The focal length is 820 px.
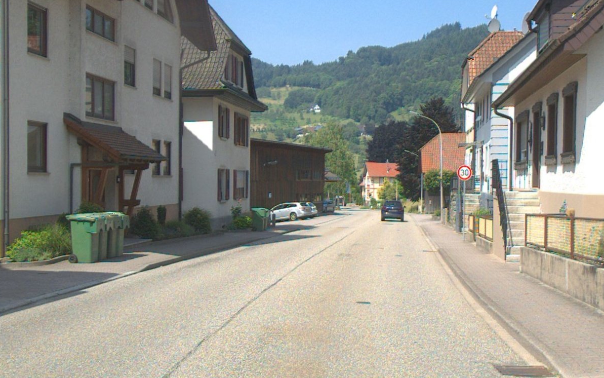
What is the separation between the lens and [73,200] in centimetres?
2277

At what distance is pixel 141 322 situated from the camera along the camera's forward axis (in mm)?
10386

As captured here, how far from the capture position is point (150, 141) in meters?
29.6

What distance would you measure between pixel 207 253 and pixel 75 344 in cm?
1575

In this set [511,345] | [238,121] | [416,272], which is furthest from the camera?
[238,121]

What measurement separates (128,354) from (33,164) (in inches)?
641

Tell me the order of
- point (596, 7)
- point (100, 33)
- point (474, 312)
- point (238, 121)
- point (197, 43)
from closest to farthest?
1. point (474, 312)
2. point (596, 7)
3. point (100, 33)
4. point (197, 43)
5. point (238, 121)

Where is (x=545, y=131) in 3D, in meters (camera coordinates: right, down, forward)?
(6.47, -1.45, 21.61)

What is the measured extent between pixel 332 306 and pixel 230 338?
334cm

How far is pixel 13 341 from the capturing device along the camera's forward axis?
29.7 ft

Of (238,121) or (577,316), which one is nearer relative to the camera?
(577,316)

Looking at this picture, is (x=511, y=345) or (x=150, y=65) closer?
(x=511, y=345)

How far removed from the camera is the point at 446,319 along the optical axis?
1115 cm

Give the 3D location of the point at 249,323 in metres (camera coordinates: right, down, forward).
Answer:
(-0.66, 1.61, 10.32)

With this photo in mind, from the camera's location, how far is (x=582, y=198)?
16.5 m

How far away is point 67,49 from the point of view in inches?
890

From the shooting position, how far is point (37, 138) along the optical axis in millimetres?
21514

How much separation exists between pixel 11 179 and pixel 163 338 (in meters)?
11.8

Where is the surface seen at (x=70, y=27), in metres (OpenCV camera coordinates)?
(-6.40, -4.25, 22.79)

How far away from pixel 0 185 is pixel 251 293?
334 inches

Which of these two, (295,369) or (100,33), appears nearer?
(295,369)

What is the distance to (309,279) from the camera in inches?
635

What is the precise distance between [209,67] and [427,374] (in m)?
34.0
